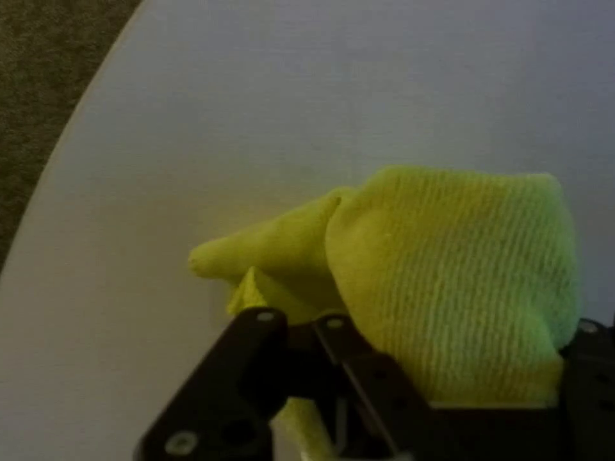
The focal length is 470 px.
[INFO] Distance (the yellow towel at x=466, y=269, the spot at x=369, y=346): 3.1 cm
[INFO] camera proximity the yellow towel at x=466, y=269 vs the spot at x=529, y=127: the yellow towel at x=466, y=269
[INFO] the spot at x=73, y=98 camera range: 114.8 cm
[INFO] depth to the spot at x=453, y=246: 11.8 cm
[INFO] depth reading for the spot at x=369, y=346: 11.9 cm
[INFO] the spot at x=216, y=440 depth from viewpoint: 9.0 cm
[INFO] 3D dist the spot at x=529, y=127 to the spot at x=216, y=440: 13.9 cm
